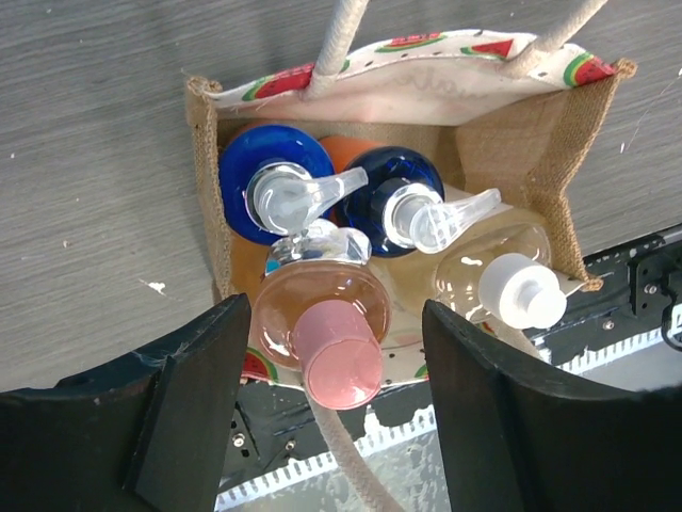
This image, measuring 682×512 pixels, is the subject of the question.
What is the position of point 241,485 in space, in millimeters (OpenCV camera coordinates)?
(-95, 217, 396)

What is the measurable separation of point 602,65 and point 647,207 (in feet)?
0.899

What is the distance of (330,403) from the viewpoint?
5.82 inches

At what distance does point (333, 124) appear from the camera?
1.003 ft

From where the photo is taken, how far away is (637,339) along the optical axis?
0.458 metres

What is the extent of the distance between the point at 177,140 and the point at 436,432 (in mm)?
367

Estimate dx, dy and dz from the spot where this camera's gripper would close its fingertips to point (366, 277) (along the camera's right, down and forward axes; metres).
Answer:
(0.013, -0.008, 0.031)

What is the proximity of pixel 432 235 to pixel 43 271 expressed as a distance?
0.949 ft

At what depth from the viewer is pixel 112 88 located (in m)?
0.276

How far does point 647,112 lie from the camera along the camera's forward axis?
0.374 meters

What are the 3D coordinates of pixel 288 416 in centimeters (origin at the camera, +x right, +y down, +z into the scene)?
(-4.9, 14.7, 38.6)

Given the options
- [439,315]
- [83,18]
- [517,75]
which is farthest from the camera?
[83,18]

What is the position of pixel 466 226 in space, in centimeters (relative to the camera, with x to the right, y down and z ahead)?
(4.9, -1.2, 16.4)

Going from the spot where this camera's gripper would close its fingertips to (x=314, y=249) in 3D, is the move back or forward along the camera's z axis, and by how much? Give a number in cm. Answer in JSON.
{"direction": "forward", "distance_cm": 3.0}

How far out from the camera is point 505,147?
10.35 inches

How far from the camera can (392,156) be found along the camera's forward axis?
19.3 cm

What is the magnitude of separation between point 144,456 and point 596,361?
0.503 m

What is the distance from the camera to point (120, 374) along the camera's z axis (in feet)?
0.252

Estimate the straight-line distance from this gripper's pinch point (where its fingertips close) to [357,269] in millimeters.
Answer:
34

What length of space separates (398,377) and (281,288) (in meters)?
0.087

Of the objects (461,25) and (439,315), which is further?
(461,25)

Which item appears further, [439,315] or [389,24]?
[389,24]

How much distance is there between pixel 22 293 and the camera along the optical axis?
0.303 metres

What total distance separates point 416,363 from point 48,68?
0.292m

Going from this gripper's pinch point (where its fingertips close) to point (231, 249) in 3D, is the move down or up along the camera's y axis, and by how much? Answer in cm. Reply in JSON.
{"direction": "up", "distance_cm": 2.1}

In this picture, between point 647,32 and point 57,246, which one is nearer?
point 57,246

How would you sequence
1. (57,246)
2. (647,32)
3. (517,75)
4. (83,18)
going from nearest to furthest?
(517,75)
(83,18)
(57,246)
(647,32)
